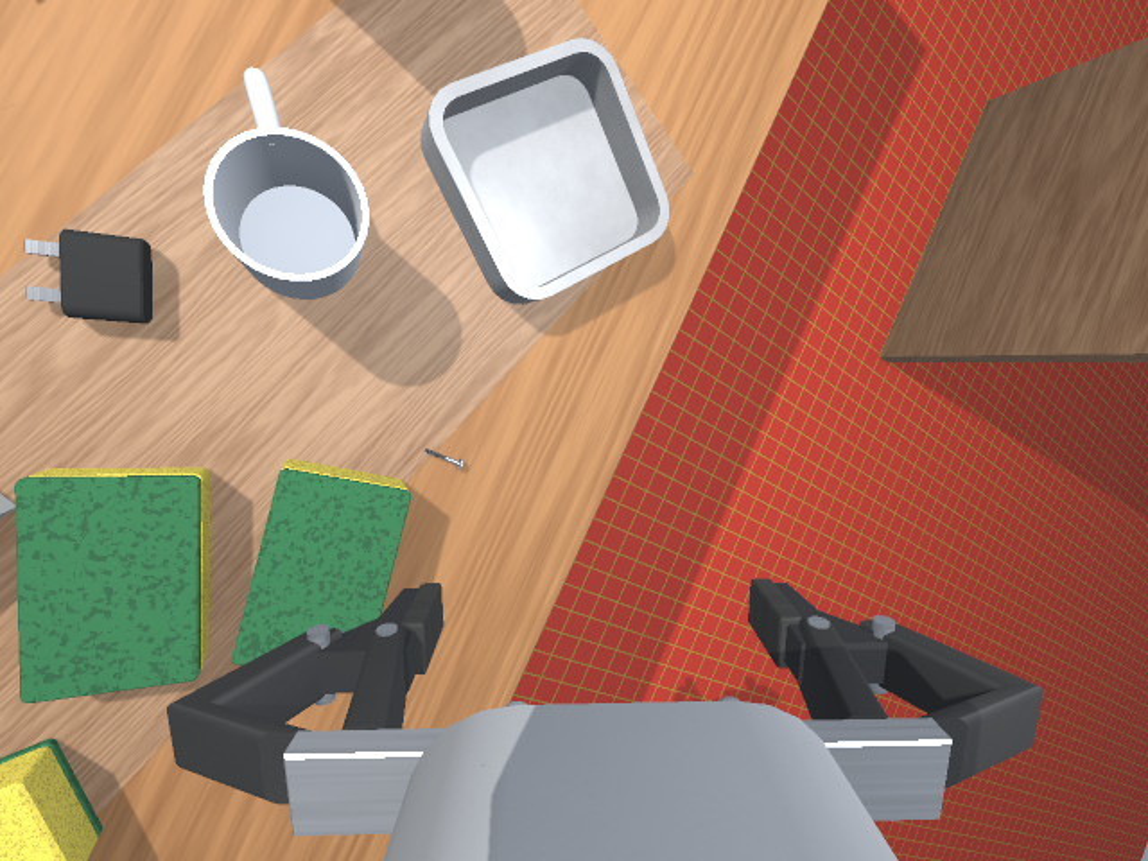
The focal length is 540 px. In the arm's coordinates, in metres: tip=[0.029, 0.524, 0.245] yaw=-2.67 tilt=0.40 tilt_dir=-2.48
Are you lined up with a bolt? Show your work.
Bolt: at (445, 458)
Going straight down, the gripper lands at: (439, 461)
Gap right in the picture ≈ 0.003 m
Gap up in the picture ≈ 0.002 m
Picture right, in the arm's axes = (cos(yaw), sin(yaw)) = (cos(-2.67), sin(-2.67)) = (-0.891, -0.454)
Picture up, in the arm's axes = (-sin(yaw), cos(yaw)) = (0.454, -0.891)
Move = gap right × picture right + gap up × picture up = 0.003 × (-0.891, -0.454) + 0.002 × (0.454, -0.891) = (-0.002, -0.003) m
New position = tip + move = (0.029, 0.524) + (-0.002, -0.003) = (0.027, 0.521) m
Length of the move = √((-0.002)² + (-0.003)²) = 0.004 m
Lined up (within 0.02 m)? 0.004 < 0.02, so yes
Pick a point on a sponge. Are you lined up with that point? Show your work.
Sponge: at (321, 555)
Going straight down, the gripper lands at: (439, 461)
Gap right in the picture ≈ -0.073 m
Gap up in the picture ≈ -0.041 m
Picture right, in the arm's axes = (cos(yaw), sin(yaw)) = (cos(-2.67), sin(-2.67)) = (-0.891, -0.454)
Picture up, in the arm's axes = (-sin(yaw), cos(yaw)) = (0.454, -0.891)
Move = gap right × picture right + gap up × picture up = -0.073 × (-0.891, -0.454) + (-0.041) × (0.454, -0.891) = (0.046, 0.070) m
New position = tip + move = (0.029, 0.524) + (0.046, 0.070) = (0.075, 0.594) m
Length of the move = √(0.046² + 0.070²) = 0.084 m
Lined up (within 0.02 m)? 0.084 ≥ 0.02, so no
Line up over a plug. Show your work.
Plug: at (99, 277)
Going straight down, the gripper lands at: (439, 461)
Gap right in the picture ≈ -0.165 m
Gap up in the picture ≈ 0.106 m
Picture right, in the arm's axes = (cos(yaw), sin(yaw)) = (cos(-2.67), sin(-2.67)) = (-0.891, -0.454)
Picture up, in the arm's axes = (-sin(yaw), cos(yaw)) = (0.454, -0.891)
Move = gap right × picture right + gap up × picture up = -0.165 × (-0.891, -0.454) + 0.106 × (0.454, -0.891) = (0.195, -0.020) m
New position = tip + move = (0.029, 0.524) + (0.195, -0.020) = (0.224, 0.504) m
Length of the move = √(0.195² + (-0.020)²) = 0.196 m
Lined up already (within 0.02 m)? 0.196 ≥ 0.02, so no
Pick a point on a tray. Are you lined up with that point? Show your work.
Tray: at (546, 169)
Going straight down, the gripper lands at: (439, 461)
Gap right in the picture ≈ 0.076 m
Gap up in the picture ≈ 0.193 m
Picture right, in the arm's axes = (cos(yaw), sin(yaw)) = (cos(-2.67), sin(-2.67)) = (-0.891, -0.454)
Picture up, in the arm's axes = (-sin(yaw), cos(yaw)) = (0.454, -0.891)
Move = gap right × picture right + gap up × picture up = 0.076 × (-0.891, -0.454) + 0.193 × (0.454, -0.891) = (0.020, -0.206) m
New position = tip + move = (0.029, 0.524) + (0.020, -0.206) = (0.049, 0.318) m
Length of the move = √(0.020² + (-0.206)²) = 0.207 m
Lined up (within 0.02 m)? 0.207 ≥ 0.02, so no
